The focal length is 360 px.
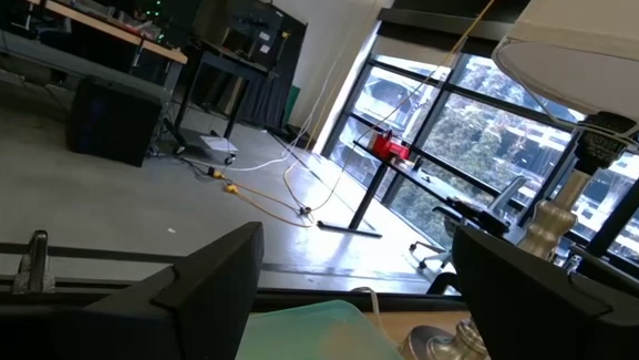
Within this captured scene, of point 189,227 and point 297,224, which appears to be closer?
point 189,227

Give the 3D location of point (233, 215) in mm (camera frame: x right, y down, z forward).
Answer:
(-597, 245, 2489)

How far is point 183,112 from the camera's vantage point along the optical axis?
3158 millimetres

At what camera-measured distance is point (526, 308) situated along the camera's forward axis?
0.235ft

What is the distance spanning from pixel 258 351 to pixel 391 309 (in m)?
0.272

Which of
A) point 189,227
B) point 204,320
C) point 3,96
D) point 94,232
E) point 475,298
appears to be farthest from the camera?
point 3,96

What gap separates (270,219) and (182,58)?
4.240ft

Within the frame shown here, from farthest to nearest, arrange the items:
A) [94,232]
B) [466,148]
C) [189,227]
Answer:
1. [466,148]
2. [189,227]
3. [94,232]

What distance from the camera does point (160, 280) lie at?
0.069m

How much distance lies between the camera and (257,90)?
434.6cm

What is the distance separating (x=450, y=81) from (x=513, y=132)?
3.121 feet

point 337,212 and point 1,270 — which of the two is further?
point 337,212

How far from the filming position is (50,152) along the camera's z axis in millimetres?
2187

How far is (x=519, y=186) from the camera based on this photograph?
291.1 centimetres

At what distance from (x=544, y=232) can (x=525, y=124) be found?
355.5 centimetres

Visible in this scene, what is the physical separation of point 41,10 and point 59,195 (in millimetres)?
1159

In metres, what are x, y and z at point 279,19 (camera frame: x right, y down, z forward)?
(-0.334, -1.347, 2.988)

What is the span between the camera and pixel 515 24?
0.298m

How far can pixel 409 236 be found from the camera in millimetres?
3838

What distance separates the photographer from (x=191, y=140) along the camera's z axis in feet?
10.165

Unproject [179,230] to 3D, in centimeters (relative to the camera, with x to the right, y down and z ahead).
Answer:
(-79.3, 28.9, 204.4)

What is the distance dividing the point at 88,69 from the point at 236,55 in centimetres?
107.3

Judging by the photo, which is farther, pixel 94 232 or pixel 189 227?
pixel 189 227
